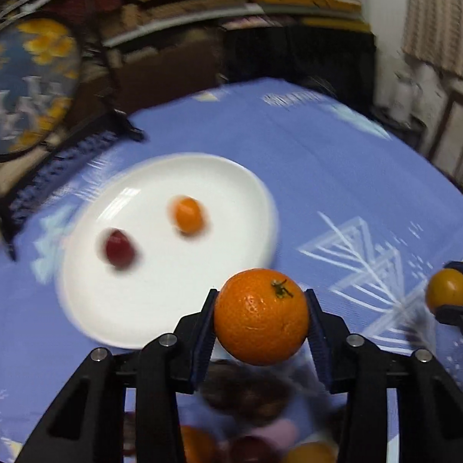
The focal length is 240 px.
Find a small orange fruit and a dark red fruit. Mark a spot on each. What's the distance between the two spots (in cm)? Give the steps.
Small orange fruit: pixel (188, 216), depth ≈ 23.4 cm
Dark red fruit: pixel (120, 251), depth ≈ 20.7 cm
Difference across the image ≈ 7.6 cm
Depth difference = 23.4 − 20.7 = 2.7 cm
Straight-line distance = √(difference across the image² + depth difference²) = √(7.6² + 2.7²) = 8.1 cm
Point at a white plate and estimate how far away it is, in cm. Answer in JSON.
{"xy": [126, 308], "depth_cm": 19.7}
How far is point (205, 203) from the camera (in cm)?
27.6
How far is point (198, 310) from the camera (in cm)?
19.5
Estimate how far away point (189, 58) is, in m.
0.85
